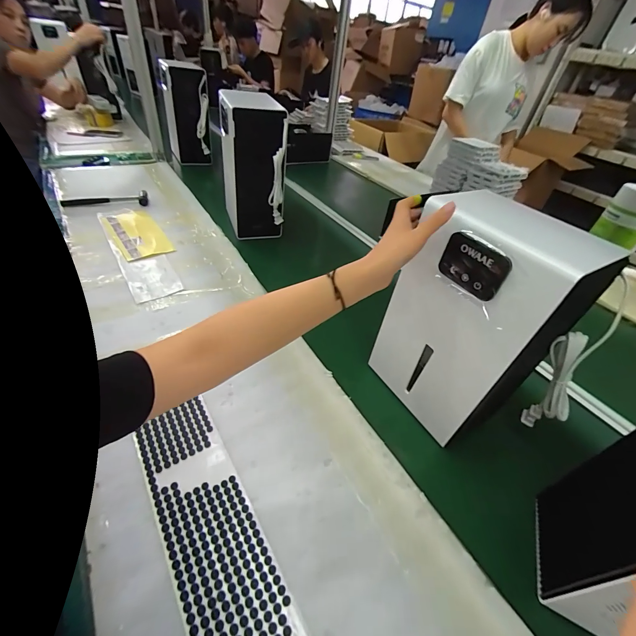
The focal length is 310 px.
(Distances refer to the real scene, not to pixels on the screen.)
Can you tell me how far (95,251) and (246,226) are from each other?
404 millimetres

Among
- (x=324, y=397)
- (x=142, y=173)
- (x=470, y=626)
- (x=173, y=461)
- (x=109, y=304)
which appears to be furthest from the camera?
(x=142, y=173)

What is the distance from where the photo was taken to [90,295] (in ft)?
2.28

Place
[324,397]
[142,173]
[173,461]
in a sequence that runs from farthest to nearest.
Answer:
[142,173], [324,397], [173,461]

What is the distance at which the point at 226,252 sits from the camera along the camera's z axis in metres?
0.85

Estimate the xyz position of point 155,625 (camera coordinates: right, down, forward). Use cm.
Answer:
(-17.1, 32.3, 32.9)

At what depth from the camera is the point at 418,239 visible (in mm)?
371

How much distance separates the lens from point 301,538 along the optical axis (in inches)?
15.64

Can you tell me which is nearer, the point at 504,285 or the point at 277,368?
the point at 504,285

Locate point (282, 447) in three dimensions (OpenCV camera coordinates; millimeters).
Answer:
(-56, 202, 489)

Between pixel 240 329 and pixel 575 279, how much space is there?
13.51 inches

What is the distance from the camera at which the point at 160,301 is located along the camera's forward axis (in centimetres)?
69.9

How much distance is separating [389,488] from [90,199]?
1.19 metres

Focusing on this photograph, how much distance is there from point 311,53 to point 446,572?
2.91 m

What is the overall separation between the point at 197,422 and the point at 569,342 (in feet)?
1.76

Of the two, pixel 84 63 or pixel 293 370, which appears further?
pixel 84 63

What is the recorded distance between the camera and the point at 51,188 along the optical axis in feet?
3.59

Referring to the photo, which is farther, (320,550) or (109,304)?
(109,304)

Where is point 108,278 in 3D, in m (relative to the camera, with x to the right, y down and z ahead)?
(-0.497, -0.094, 0.743)

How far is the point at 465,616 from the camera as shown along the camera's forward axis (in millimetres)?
352

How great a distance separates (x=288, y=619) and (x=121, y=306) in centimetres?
61.9

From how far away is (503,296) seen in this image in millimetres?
366

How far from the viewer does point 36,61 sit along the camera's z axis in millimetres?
1487
